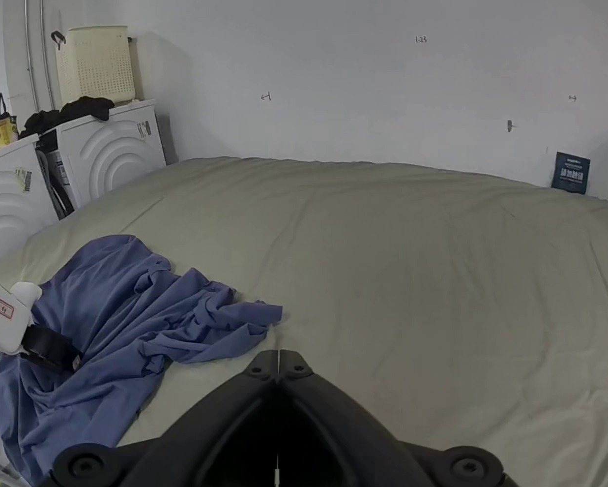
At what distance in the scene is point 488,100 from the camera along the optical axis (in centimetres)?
76.9

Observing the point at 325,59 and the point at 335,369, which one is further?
the point at 325,59

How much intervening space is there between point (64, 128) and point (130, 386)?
3.512 ft

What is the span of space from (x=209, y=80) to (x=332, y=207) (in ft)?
3.232

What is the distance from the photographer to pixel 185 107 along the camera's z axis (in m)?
1.250

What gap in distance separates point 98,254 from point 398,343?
0.585 meters

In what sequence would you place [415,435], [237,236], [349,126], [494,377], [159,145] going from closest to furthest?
[415,435], [494,377], [237,236], [349,126], [159,145]

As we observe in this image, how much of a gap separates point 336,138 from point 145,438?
110.1 centimetres

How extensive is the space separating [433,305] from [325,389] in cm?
32.4

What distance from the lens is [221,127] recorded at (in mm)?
1236

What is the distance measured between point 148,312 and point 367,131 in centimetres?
96.9

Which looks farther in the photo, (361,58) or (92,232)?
(361,58)

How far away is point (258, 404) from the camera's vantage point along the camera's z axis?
3.00 inches

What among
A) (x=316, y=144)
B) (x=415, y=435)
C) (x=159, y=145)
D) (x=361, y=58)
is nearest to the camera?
(x=415, y=435)

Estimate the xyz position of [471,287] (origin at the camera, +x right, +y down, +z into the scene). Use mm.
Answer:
(254, 66, 373)

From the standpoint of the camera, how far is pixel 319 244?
0.507m

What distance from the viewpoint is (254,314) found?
329 millimetres

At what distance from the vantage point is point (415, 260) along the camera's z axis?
44.2cm

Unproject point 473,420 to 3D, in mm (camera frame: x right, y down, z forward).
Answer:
(173, 177, 211)

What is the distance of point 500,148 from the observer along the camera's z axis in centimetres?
83.3

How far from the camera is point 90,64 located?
902mm

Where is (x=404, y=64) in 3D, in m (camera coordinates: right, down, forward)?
(0.371, -0.631, 0.827)

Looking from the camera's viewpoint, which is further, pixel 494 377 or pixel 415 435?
pixel 494 377
